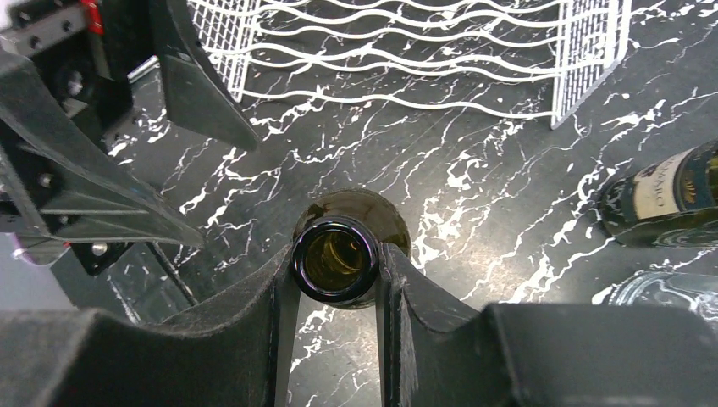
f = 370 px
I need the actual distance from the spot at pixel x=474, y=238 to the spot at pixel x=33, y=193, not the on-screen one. As the crow flies, the spot at pixel x=474, y=238 to the spot at pixel x=33, y=193 is 35.2 cm.
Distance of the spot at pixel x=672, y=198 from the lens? The spot at pixel x=672, y=198 sits 25.8 cm from the camera.
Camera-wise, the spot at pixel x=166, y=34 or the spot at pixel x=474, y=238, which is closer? Between the spot at pixel x=166, y=34 and the spot at pixel x=474, y=238, the one that comes first in depth is the spot at pixel x=166, y=34.
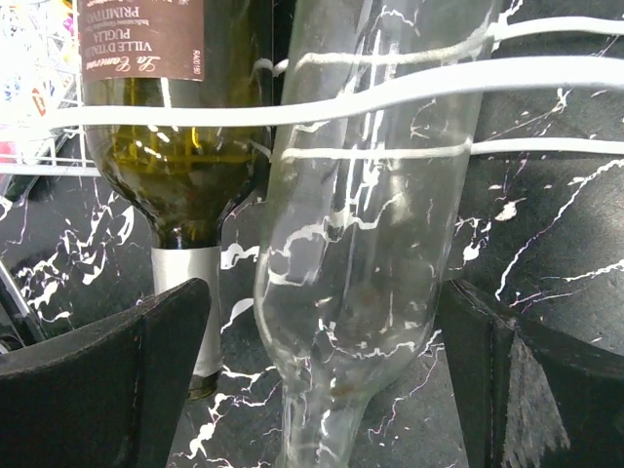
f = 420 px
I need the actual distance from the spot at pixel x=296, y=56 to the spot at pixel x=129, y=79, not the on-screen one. As the crow flies, the spot at pixel x=296, y=56 to the spot at pixel x=129, y=79 is 6.0 cm.
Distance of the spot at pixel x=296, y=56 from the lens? The spot at pixel x=296, y=56 sits 14.4 cm from the camera.
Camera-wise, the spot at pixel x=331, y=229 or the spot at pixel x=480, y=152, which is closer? Between the spot at pixel x=331, y=229 and the spot at pixel x=480, y=152, the one that comes first in depth is the spot at pixel x=331, y=229.
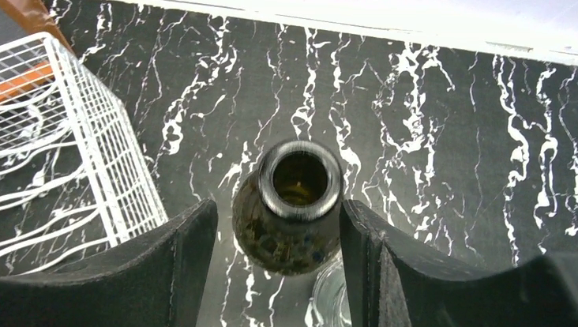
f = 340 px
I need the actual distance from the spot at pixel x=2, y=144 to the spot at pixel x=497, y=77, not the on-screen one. As the crow flies, the spot at pixel x=2, y=144 to the spot at pixel x=497, y=77 is 63.1 cm.
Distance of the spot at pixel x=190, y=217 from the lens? The spot at pixel x=190, y=217 sits 11.6 cm from the camera.
